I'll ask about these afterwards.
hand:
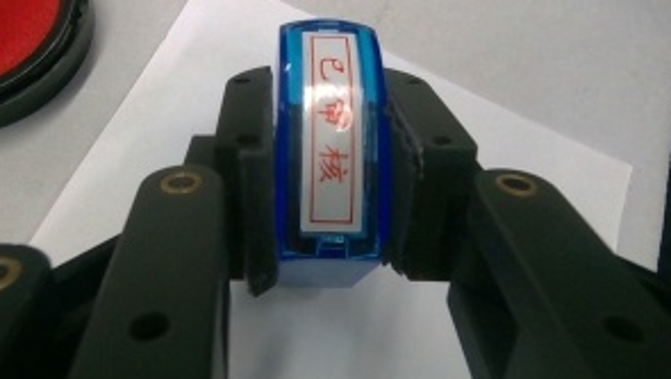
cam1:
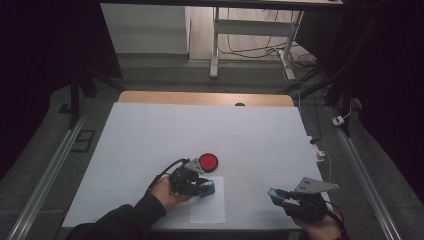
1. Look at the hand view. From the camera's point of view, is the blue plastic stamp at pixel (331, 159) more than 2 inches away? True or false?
True
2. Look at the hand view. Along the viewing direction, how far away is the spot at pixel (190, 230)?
About 2.6 inches.
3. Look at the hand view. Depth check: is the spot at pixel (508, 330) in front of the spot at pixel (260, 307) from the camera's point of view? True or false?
True
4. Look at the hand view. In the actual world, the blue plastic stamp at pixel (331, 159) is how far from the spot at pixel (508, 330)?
Just about 1.7 inches.
